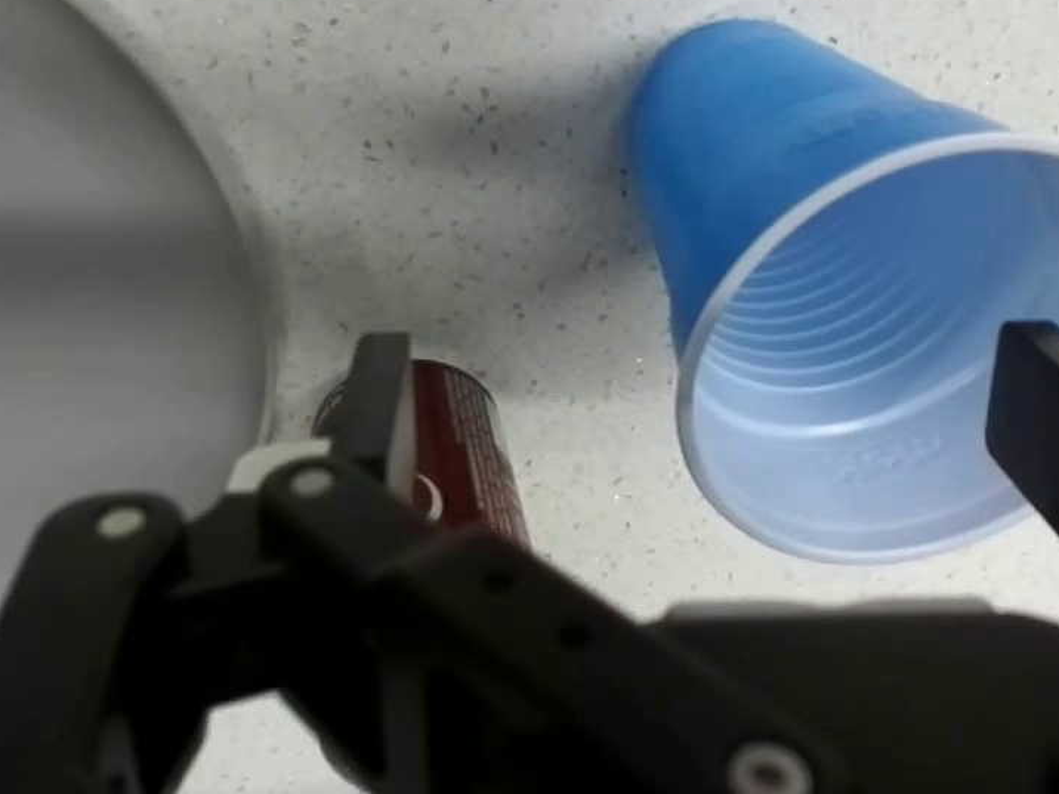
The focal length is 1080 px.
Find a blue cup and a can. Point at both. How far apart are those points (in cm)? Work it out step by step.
Blue cup: at (874, 226), depth ≈ 25.1 cm
Can: at (466, 496), depth ≈ 26.4 cm
Gap in the image plane ≈ 11.6 cm
Depth gap = 26.4 - 25.1 = 1.3 cm
Distance = √(gap in the image plane² + depth gap²) = √(11.6² + 1.3²) = 11.7 cm
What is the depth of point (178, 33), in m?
0.262
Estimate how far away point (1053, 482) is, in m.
0.144
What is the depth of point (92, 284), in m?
0.286
